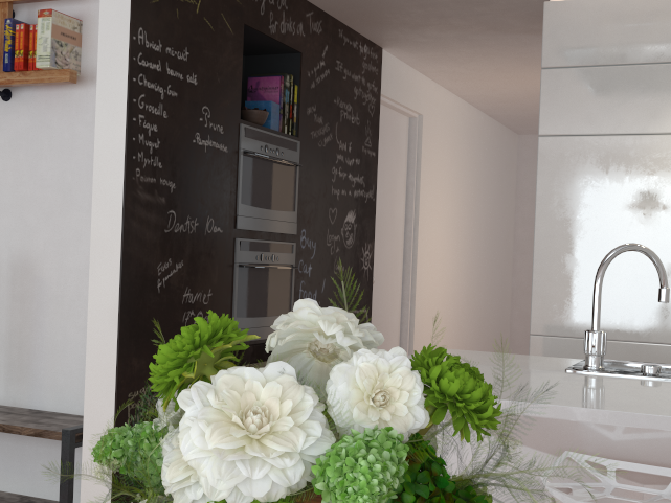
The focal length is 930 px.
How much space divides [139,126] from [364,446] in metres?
2.98

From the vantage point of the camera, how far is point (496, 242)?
8.34 meters

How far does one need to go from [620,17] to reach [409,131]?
238 centimetres

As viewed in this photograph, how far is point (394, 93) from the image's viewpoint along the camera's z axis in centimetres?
584

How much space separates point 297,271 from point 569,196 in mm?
1376

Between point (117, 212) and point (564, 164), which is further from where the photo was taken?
point (564, 164)

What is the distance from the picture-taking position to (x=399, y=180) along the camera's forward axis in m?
6.24

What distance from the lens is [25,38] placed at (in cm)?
404

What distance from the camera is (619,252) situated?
284 cm

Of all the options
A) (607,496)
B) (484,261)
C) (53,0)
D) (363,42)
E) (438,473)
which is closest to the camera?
(438,473)

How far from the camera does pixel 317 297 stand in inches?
192

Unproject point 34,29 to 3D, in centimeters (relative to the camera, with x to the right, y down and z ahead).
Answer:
(-130, -96, 404)

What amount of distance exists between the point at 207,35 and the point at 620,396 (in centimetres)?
228

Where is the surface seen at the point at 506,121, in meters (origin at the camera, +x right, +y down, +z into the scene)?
(1.51, -1.14, 8.21)

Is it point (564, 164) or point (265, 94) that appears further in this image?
point (265, 94)

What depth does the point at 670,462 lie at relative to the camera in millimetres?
2254

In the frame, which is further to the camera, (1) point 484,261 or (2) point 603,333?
(1) point 484,261

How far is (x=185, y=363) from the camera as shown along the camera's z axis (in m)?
0.68

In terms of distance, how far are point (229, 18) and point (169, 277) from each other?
1.17 meters

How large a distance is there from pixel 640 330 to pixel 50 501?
8.89 feet

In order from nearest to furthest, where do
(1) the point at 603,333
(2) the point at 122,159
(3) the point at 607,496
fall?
1. (3) the point at 607,496
2. (1) the point at 603,333
3. (2) the point at 122,159

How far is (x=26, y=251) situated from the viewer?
4223mm

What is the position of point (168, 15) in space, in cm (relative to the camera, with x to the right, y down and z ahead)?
(-64, -90, 356)
